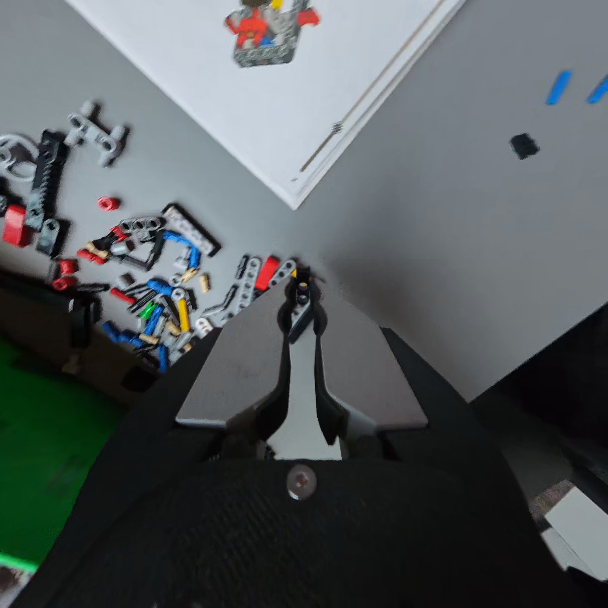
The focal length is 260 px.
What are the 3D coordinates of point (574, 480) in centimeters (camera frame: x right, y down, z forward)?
(43.5, 28.5, 41.0)

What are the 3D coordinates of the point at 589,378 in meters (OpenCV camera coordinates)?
(0.345, 0.090, 0.309)

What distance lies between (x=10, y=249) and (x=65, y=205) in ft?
0.149

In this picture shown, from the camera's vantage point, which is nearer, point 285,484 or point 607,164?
point 285,484

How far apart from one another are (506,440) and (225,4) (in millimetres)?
447

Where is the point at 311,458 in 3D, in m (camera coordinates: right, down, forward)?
(0.008, 0.153, 0.253)

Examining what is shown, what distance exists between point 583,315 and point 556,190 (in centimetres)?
12.5

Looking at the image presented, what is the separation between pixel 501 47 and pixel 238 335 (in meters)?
0.223

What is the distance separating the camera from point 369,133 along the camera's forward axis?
15.9 cm

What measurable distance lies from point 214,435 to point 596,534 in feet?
8.074

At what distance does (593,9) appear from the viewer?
5.86 inches

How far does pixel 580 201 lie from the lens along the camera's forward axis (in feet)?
0.629

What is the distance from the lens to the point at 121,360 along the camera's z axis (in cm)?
19.0

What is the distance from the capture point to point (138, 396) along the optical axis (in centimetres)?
20.2

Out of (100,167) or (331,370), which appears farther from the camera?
(100,167)

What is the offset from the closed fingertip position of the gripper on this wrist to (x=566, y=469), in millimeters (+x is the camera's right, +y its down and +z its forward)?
(346, 233, 183)

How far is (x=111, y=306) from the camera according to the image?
17.6 centimetres

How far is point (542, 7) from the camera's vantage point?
146mm

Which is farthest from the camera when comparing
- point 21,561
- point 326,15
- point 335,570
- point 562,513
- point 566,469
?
point 562,513

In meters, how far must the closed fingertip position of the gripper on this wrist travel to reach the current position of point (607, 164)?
0.237

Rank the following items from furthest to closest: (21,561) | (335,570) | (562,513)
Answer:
(562,513)
(21,561)
(335,570)

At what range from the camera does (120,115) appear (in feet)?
0.461

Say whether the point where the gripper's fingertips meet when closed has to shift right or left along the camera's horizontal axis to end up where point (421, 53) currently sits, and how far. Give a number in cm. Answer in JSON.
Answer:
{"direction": "right", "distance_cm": 6.8}

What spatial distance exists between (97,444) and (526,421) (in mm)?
408

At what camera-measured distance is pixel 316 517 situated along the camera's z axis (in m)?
0.045

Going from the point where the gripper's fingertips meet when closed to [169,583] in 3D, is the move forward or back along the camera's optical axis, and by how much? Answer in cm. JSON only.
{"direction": "back", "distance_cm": 11.4}

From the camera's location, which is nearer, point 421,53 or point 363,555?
point 363,555
